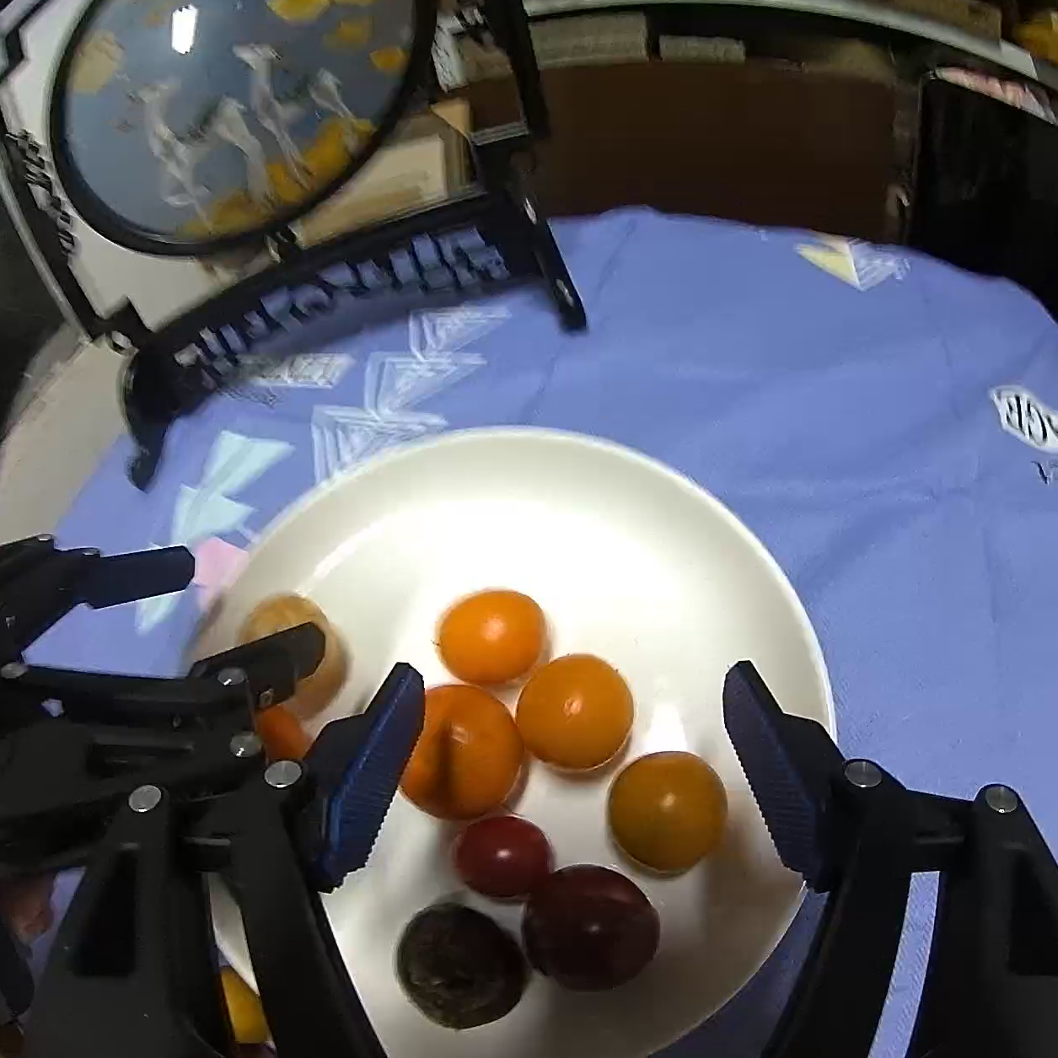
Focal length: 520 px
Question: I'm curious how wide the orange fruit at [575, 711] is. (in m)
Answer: 0.037 m

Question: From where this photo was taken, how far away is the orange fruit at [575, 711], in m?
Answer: 0.147 m

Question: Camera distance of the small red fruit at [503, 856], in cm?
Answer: 13.0 cm

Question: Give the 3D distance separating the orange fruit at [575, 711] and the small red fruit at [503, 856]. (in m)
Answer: 0.050 m

